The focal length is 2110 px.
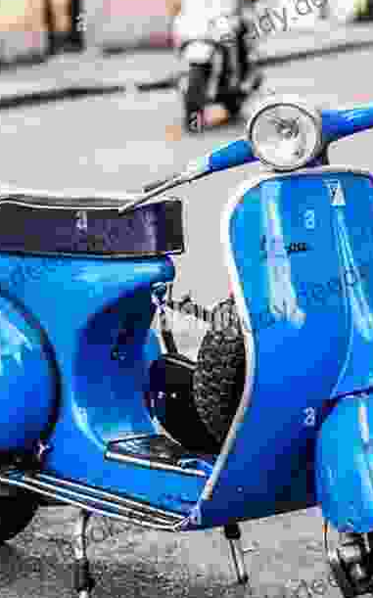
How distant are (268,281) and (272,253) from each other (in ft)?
0.23

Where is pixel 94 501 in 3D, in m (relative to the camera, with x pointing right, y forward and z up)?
(-0.23, 5.28, -0.51)

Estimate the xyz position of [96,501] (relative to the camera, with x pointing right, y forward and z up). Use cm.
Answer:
(-23, 527, -51)

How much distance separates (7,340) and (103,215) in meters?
0.42

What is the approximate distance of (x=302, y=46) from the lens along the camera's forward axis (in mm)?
28311

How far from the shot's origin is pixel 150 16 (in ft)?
93.3

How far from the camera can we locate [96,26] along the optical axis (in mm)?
27264

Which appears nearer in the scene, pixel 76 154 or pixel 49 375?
pixel 49 375

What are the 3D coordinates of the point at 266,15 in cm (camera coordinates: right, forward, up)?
(71, 1879, 252)

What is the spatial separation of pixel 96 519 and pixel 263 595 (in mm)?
928

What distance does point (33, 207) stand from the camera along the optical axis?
545 centimetres

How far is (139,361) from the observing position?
5612 millimetres

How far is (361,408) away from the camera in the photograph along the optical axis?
4.71 m

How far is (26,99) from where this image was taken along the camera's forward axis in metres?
21.1

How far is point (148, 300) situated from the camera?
5522mm

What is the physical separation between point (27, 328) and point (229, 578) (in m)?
0.85

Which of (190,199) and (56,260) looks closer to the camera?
(56,260)

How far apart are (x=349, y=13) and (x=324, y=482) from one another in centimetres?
3078

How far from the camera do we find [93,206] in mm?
5322

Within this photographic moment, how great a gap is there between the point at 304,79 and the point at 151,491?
1851 centimetres

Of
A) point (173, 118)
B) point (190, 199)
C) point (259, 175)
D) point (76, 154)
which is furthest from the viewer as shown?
point (173, 118)

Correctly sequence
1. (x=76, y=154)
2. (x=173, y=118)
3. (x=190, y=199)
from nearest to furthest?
(x=190, y=199), (x=76, y=154), (x=173, y=118)

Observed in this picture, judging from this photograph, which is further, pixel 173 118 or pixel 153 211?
pixel 173 118
